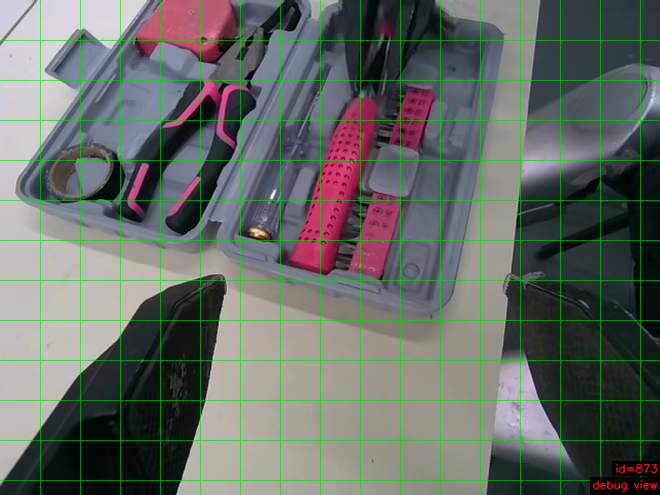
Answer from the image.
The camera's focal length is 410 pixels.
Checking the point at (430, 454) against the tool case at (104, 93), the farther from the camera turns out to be the tool case at (104, 93).
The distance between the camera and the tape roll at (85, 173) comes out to 23.8 cm.
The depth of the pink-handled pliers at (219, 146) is 23.1 cm.
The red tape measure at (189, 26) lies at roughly 27.1 cm from the camera.
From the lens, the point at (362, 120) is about 22.9 cm away.
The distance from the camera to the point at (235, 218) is 20.7 cm.
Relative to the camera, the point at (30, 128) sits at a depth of 26.4 cm.
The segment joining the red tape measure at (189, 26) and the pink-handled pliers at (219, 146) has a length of 10.5 cm.
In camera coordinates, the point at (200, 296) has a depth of 8.3 cm.
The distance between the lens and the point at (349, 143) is 22.5 cm.
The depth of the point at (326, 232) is 20.5 cm.
